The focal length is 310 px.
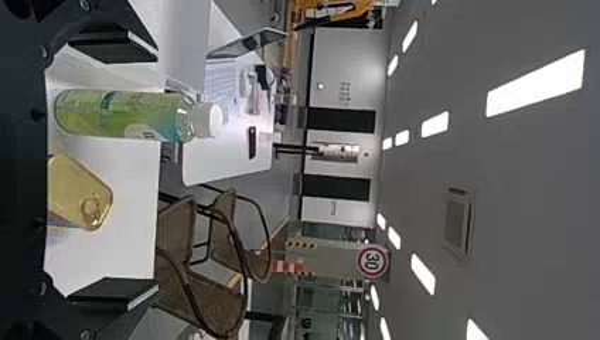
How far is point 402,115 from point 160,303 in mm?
7327

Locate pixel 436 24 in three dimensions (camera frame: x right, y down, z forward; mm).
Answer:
(2336, -2551, 5414)

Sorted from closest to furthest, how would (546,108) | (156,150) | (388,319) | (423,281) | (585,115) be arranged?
(156,150)
(585,115)
(546,108)
(423,281)
(388,319)

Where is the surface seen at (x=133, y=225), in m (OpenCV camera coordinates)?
(-0.285, 0.096, 0.510)

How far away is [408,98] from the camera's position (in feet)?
23.71

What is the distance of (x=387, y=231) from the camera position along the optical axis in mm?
8383

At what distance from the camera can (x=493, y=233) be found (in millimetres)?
2933

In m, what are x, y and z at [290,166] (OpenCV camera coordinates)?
(-0.412, -0.061, 9.051)

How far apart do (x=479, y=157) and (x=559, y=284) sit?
160.7 centimetres

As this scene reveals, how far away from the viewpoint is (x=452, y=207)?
3.94m

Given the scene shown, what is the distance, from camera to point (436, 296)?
425.0cm

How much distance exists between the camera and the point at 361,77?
10.70 m

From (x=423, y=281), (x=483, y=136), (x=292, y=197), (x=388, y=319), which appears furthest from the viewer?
(x=292, y=197)

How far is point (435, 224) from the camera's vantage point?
459.8 cm

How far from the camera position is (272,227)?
7.07m

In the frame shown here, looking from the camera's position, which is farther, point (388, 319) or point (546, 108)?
point (388, 319)

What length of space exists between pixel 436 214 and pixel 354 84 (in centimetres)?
713.7

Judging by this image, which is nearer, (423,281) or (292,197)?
(423,281)

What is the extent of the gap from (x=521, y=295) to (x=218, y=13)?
9.467ft

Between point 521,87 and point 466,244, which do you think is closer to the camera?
point 521,87

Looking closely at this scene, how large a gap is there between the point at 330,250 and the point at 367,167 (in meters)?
3.85

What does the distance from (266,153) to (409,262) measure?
4840 mm

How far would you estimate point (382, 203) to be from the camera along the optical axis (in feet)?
31.18
